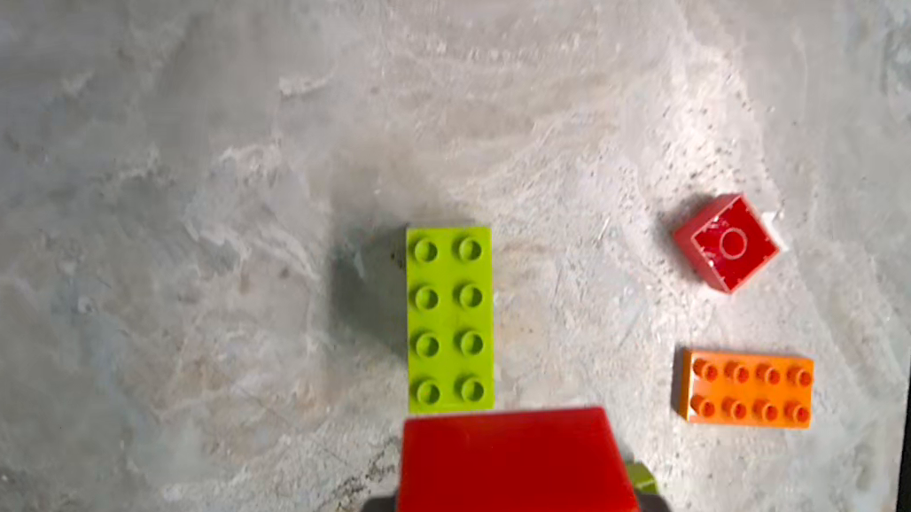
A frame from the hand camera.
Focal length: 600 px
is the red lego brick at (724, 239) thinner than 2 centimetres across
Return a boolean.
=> false
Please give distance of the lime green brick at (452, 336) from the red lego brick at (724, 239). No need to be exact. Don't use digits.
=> fourteen centimetres
